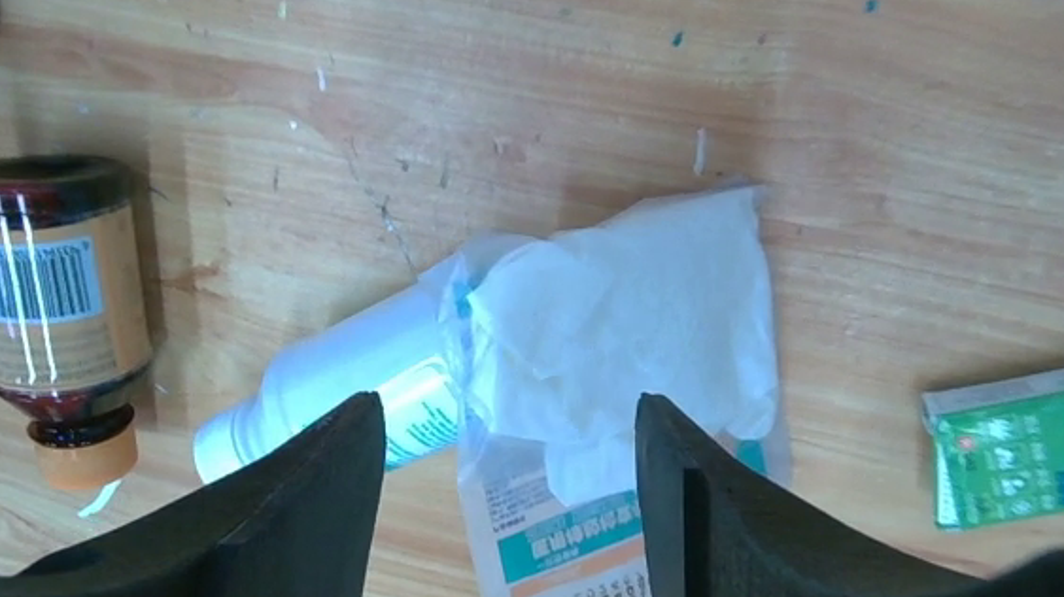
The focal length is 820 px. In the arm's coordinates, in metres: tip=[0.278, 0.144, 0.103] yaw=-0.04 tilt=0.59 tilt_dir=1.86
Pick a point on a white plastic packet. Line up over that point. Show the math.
White plastic packet: at (562, 307)
Where the gripper would land: (552, 337)
Gap right in the picture ~ 0.002 m
Gap up in the picture ~ 0.007 m
Picture right, in the arm's axes = (cos(yaw), sin(yaw)) = (cos(-0.04), sin(-0.04)) = (0.999, -0.040)
Picture up, in the arm's axes = (-sin(yaw), cos(yaw)) = (0.040, 0.999)
Move = gap right * picture right + gap up * picture up = 0.002 * (0.999, -0.040) + 0.007 * (0.040, 0.999) = (0.002, 0.007) m
Goal = tip + move = (0.278, 0.144) + (0.002, 0.007) = (0.280, 0.151) m
Distance to move = sqrt(0.002**2 + 0.007**2) = 0.007 m
Lined up before moving (within 0.02 m)? 0.007 < 0.02, so yes
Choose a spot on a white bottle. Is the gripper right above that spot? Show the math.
White bottle: at (373, 354)
Where the gripper would land: (552, 337)
Gap right in the picture ~ -0.048 m
Gap up in the picture ~ -0.011 m
Picture right, in the arm's axes = (cos(yaw), sin(yaw)) = (cos(-0.04), sin(-0.04)) = (0.999, -0.040)
Picture up, in the arm's axes = (-sin(yaw), cos(yaw)) = (0.040, 0.999)
Move = gap right * picture right + gap up * picture up = -0.048 * (0.999, -0.040) + (-0.011) * (0.040, 0.999) = (-0.048, -0.009) m
Goal = tip + move = (0.278, 0.144) + (-0.048, -0.009) = (0.230, 0.135) m
Distance to move = sqrt((-0.048)**2 + (-0.009)**2) = 0.049 m
Lined up (within 0.02 m)? 0.049 >= 0.02, so no
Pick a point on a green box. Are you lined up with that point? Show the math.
Green box: at (1057, 441)
Where the gripper would land: (552, 337)
Gap right in the picture ~ 0.121 m
Gap up in the picture ~ -0.028 m
Picture right, in the arm's axes = (cos(yaw), sin(yaw)) = (cos(-0.04), sin(-0.04)) = (0.999, -0.040)
Picture up, in the arm's axes = (-sin(yaw), cos(yaw)) = (0.040, 0.999)
Move = gap right * picture right + gap up * picture up = 0.121 * (0.999, -0.040) + (-0.028) * (0.040, 0.999) = (0.120, -0.033) m
Goal = tip + move = (0.278, 0.144) + (0.120, -0.033) = (0.398, 0.111) m
Distance to move = sqrt(0.120**2 + (-0.033)**2) = 0.124 m
Lined up (within 0.02 m)? 0.124 >= 0.02, so no
